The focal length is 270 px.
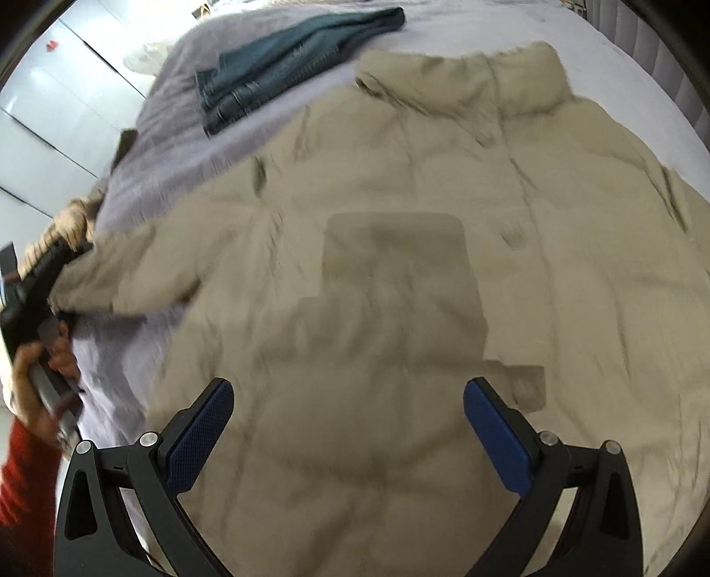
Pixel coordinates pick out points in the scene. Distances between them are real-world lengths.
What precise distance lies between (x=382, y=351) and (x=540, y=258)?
0.355 feet

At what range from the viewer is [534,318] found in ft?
0.403

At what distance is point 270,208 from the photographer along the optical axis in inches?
7.81

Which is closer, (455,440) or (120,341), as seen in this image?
(455,440)

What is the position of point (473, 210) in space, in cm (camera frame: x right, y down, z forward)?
(7.5, -5.2, 14.5)

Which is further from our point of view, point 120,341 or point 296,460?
point 120,341

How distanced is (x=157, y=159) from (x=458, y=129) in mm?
506

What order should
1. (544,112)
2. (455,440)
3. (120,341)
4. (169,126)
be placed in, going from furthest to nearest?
(169,126) → (120,341) → (544,112) → (455,440)

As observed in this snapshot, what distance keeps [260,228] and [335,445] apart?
16.0cm

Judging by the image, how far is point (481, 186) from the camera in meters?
0.145

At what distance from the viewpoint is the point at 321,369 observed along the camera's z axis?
0.147 metres

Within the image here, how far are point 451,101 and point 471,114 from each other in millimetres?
42

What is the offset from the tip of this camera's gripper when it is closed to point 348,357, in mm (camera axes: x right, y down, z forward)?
(-1, -3, 17)

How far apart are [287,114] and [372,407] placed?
1.176 ft

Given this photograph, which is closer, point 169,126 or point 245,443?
point 245,443

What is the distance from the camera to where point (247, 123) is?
0.335 m

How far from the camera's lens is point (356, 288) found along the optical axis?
6.53 inches

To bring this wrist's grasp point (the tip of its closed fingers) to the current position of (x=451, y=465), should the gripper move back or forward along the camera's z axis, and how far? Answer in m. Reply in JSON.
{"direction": "back", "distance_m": 0.025}

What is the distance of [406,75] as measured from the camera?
193mm

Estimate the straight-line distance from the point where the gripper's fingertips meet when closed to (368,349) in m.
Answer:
0.020

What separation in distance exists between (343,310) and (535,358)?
113mm

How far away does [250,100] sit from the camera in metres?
0.345

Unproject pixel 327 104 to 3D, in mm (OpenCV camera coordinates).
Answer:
(-22, -193, 223)

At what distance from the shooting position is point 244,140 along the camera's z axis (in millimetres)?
306

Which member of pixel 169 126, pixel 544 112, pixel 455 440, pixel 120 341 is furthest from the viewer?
pixel 169 126

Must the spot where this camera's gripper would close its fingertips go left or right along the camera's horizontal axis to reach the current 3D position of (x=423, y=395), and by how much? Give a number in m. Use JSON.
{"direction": "right", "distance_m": 0.035}

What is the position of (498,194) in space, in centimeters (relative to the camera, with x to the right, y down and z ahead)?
(9.2, -6.3, 14.1)
